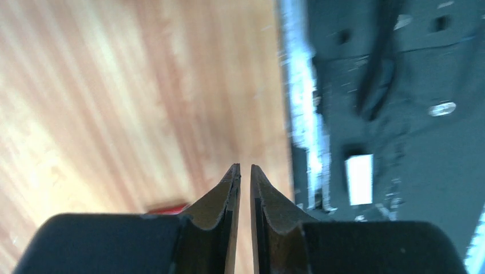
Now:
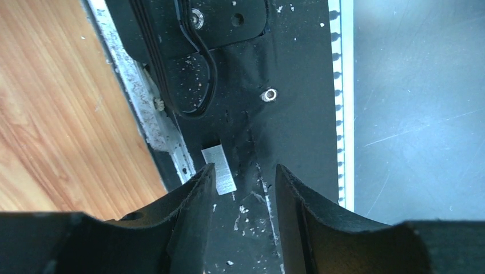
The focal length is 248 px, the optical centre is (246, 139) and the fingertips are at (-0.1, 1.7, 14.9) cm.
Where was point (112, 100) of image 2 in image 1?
[272, 90]
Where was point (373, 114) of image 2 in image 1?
out of view
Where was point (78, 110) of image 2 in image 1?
[238, 95]
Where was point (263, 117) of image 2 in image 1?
[422, 131]
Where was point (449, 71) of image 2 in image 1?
out of view
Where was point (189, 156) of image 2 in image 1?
[327, 159]
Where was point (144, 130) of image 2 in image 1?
[291, 124]
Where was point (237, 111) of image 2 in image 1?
[394, 121]
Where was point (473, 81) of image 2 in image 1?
out of view
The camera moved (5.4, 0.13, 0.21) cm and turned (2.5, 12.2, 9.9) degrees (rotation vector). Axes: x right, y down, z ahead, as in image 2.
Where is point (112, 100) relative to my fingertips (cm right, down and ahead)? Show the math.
Match in image 1: (272, 90)
Lens distortion: small
With the camera's turn undone = (272, 90) rotated by (-2.5, -12.2, -9.9) degrees = (211, 102)
Parallax in x = 211 - 112 = 99 px
Pixels from centre = 211 - 246 = -35 px
Depth = (focal length * move right - pixels from centre * move ahead) / parallax = (248 * 5.4 - (-35) * 0.21) / 99 = (1339.2 - (-7.35)) / 99 = 1346.55 / 99 = 13.6 cm
Right of the camera: about -7.5 cm
Down from the camera: about -2.2 cm
Offset = (right, down, depth) - fingertips = (-7.5, -2.2, 13.6) - (-0.1, 1.7, 14.9) = (-7.4, -3.9, -1.3) cm
Between the fingers? no
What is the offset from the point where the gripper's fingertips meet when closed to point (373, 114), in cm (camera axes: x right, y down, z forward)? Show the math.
Match in image 1: out of view, so can't triangulate
Depth by eye: about 16.2 cm
Right of the camera = (x - centre x) * depth / focal length = (373 - 246) * 16.2 / 248 = 8.3 cm
Down from the camera = (y - centre y) * depth / focal length = (114 - 139) * 16.2 / 248 = -1.6 cm
Offset = (right, down, depth) - fingertips = (8.3, -1.6, 16.2) - (-0.1, 1.7, 14.9) = (8.4, -3.3, 1.3) cm
Between the fingers? no
